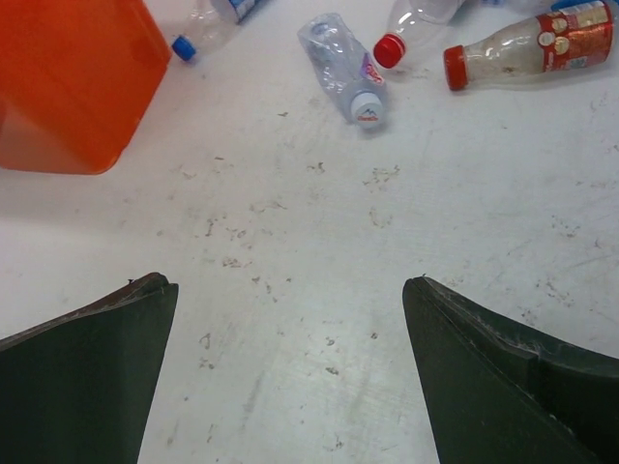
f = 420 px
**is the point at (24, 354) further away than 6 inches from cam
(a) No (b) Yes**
(a) No

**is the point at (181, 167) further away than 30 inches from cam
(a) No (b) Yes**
(a) No

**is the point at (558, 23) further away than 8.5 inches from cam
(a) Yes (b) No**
(a) Yes

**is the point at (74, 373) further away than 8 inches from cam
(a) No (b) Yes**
(a) No

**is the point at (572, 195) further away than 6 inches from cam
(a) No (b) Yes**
(b) Yes

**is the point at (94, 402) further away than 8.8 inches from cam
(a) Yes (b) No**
(b) No

